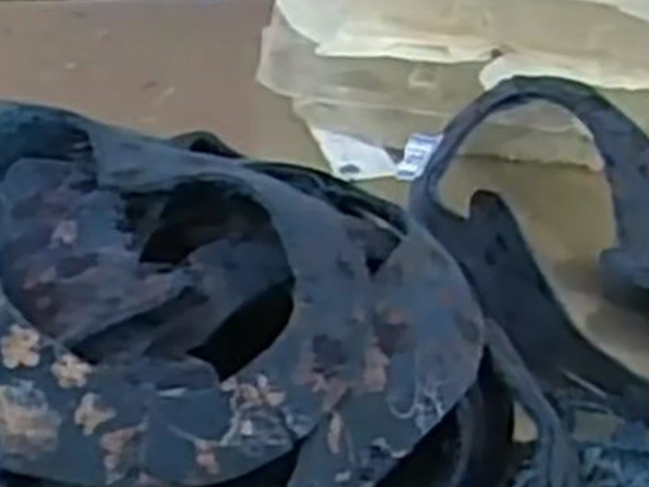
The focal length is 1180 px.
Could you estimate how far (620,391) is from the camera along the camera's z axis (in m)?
0.54

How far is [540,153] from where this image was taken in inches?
28.64

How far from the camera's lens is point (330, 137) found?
0.73m

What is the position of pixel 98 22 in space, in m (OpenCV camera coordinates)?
(-0.158, -0.156, 0.847)

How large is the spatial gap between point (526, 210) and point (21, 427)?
381 mm

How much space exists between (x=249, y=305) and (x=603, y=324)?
0.24 metres

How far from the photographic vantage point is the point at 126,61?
804 millimetres

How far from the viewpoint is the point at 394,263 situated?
46.4 centimetres

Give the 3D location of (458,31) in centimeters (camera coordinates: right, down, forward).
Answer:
(8.1, -12.7, 70.7)

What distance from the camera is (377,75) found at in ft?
2.38

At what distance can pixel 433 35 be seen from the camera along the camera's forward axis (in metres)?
0.71

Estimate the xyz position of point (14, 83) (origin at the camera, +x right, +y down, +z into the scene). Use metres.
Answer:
(-0.194, -0.101, 0.761)

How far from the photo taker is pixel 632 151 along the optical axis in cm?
65.1

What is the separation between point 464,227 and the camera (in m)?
0.59
